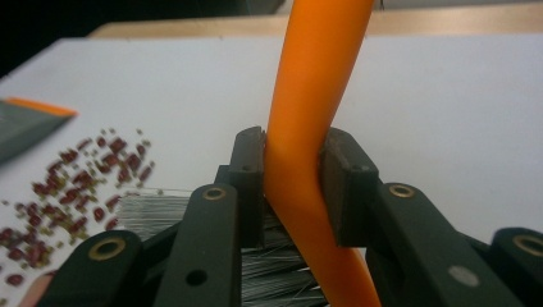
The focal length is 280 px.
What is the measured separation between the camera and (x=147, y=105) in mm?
326

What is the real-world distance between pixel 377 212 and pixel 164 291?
5.3 centimetres

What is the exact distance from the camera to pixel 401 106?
0.232 meters

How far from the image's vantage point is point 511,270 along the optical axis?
0.055 metres

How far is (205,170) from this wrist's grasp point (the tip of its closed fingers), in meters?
0.140

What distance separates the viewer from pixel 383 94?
9.75 inches

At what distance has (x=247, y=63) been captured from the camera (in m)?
0.334

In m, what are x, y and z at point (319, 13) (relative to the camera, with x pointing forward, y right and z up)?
(0.076, 0.013, 0.038)

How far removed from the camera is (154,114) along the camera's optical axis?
310 millimetres

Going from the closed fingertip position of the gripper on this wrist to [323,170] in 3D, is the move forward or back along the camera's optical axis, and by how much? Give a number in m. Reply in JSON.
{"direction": "back", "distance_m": 0.018}

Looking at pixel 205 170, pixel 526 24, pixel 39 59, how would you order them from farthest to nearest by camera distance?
pixel 39 59 > pixel 526 24 > pixel 205 170

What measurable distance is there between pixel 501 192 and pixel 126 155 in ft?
0.994

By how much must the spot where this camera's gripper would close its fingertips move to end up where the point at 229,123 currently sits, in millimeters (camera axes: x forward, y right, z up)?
(157, -49, 35)

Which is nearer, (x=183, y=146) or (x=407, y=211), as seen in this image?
(x=407, y=211)

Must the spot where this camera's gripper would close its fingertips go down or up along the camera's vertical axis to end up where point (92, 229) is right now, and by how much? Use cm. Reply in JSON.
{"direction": "down", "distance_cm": 5.5}

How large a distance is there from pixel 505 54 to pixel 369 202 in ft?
0.872

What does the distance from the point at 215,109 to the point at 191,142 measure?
4.8 cm

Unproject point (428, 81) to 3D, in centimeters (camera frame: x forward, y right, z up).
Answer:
(24.5, 13.9, 6.4)

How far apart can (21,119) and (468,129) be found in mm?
505

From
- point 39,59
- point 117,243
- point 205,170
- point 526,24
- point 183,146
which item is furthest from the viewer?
point 39,59

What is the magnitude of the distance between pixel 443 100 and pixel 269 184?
0.200 meters

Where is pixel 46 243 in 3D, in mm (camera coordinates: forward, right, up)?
(225, -183, -74)

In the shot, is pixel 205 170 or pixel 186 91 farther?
pixel 186 91

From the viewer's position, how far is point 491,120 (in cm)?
20.3

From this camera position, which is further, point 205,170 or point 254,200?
point 205,170

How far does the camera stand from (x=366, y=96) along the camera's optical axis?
0.250 metres

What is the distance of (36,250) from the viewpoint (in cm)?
22.3
